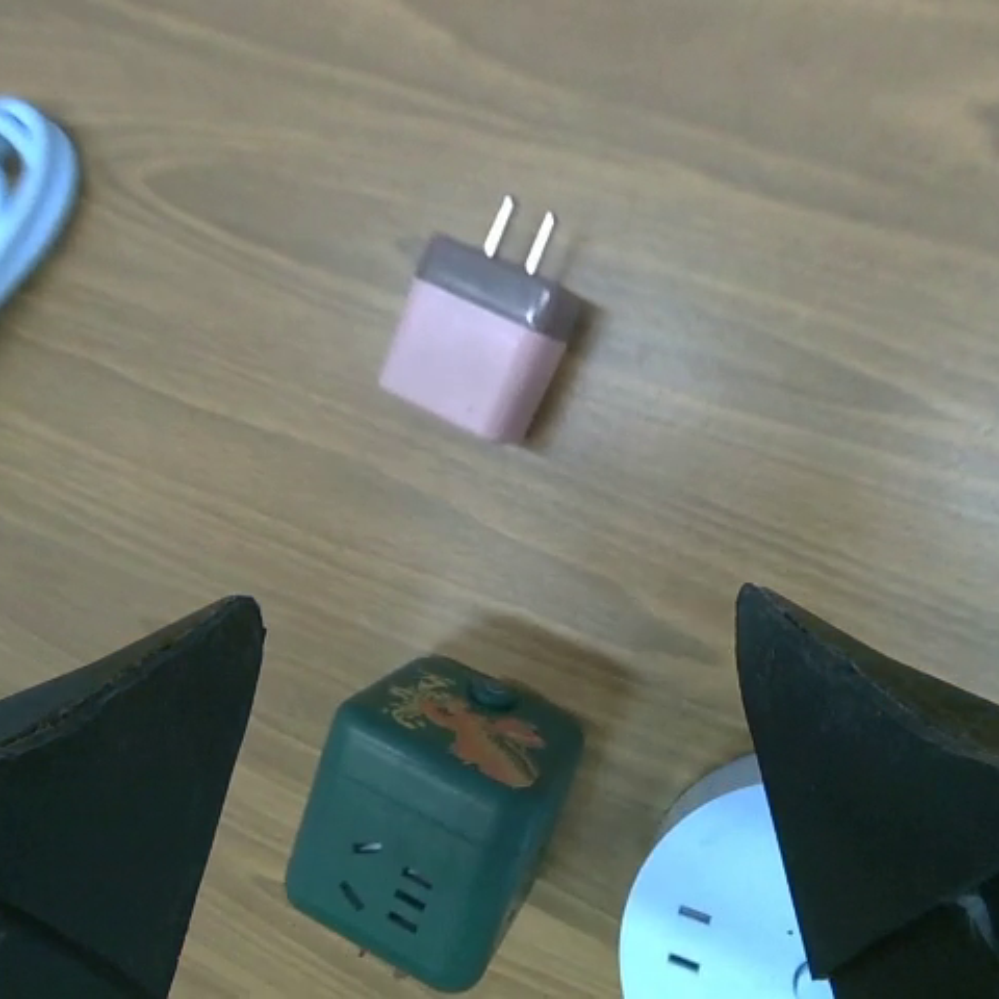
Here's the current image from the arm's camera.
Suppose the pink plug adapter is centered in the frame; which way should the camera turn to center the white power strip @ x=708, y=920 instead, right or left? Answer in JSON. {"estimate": "right"}
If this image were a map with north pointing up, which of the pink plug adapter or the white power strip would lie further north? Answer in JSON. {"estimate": "the pink plug adapter"}
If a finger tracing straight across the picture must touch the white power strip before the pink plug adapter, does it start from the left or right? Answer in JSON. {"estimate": "right"}
